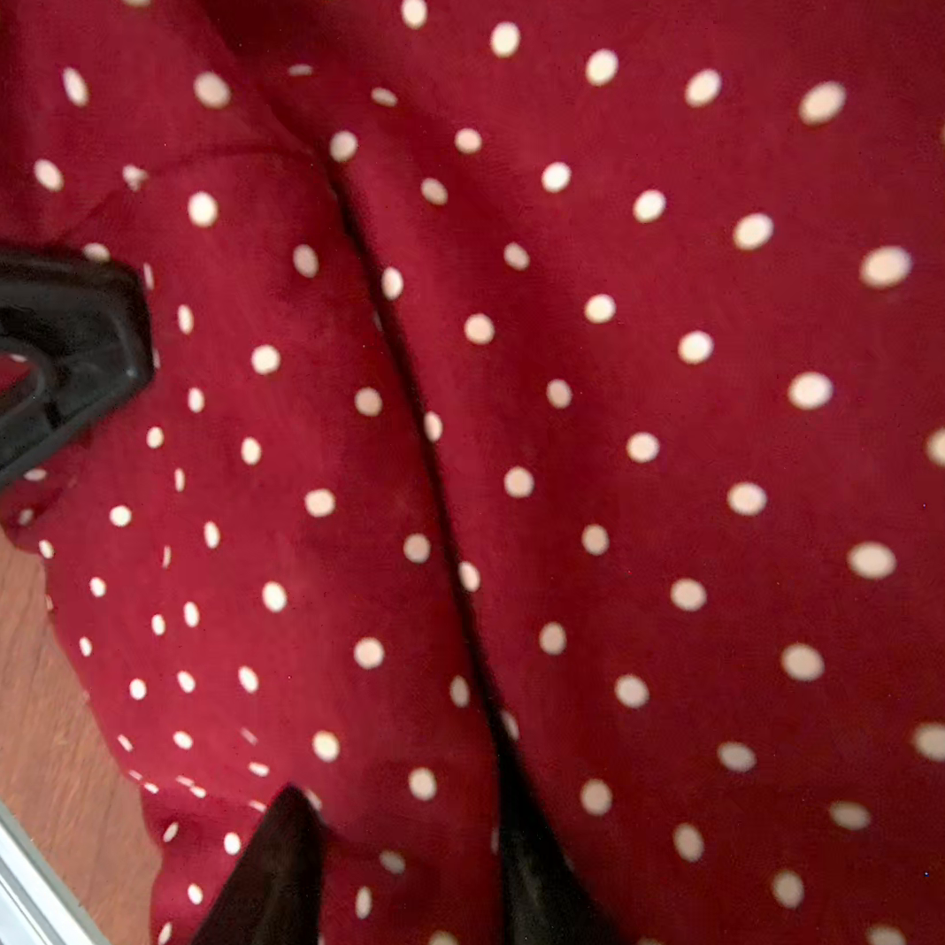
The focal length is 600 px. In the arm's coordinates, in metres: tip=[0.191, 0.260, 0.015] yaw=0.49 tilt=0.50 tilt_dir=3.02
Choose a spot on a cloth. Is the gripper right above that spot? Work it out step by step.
Cloth: at (713, 319)
Spot straight below the gripper: (418, 829)
Offset right in the image ≈ 0.035 m
Offset up in the image ≈ 0.073 m
Image right, in the arm's axes = (cos(yaw), sin(yaw)) = (cos(0.49), sin(0.49)) = (0.882, 0.471)
Image up, in the arm's axes = (-sin(yaw), cos(yaw)) = (-0.471, 0.882)
Move = offset right · image right + offset up · image up = 0.035 · (0.882, 0.471) + 0.073 · (-0.471, 0.882) = (-0.004, 0.081) m
New position = tip + move = (0.191, 0.260) + (-0.004, 0.081) = (0.187, 0.341) m
Distance to move = √((-0.004)² + 0.081²) = 0.081 m
Lined up (within 0.02 m)? 0.081 ≥ 0.02, so no
